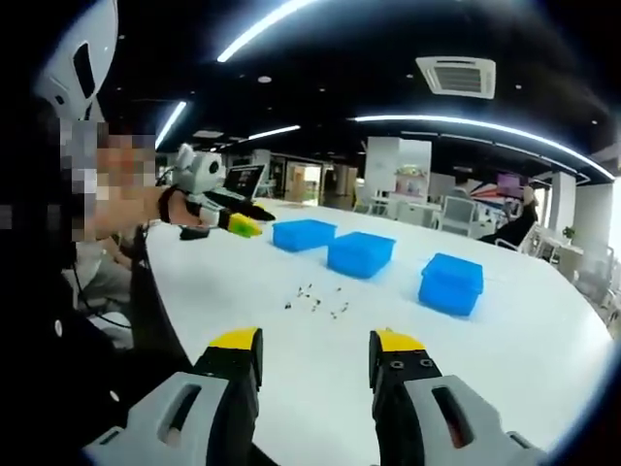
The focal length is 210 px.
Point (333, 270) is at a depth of 0.436 meters.
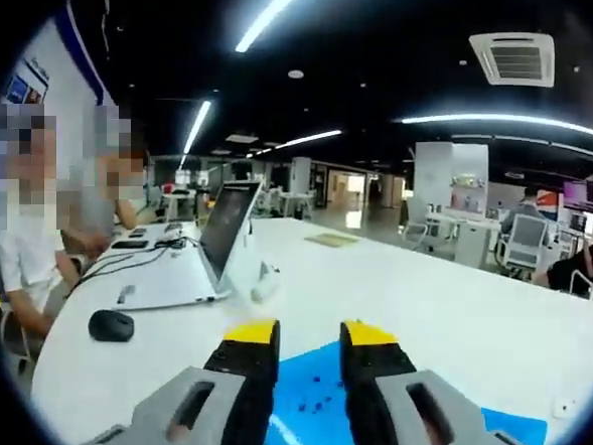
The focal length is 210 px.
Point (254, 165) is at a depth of 5.045 meters.
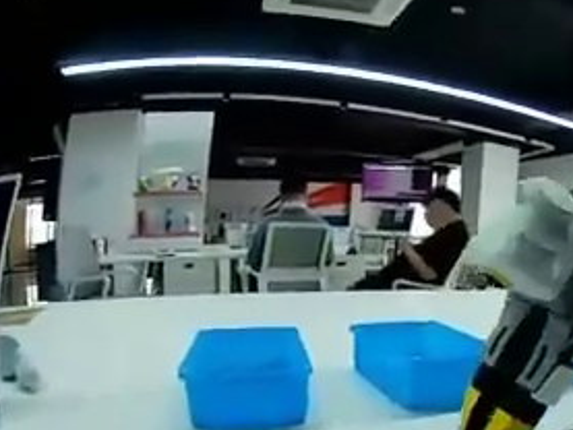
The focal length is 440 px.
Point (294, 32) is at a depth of 3.371 meters.
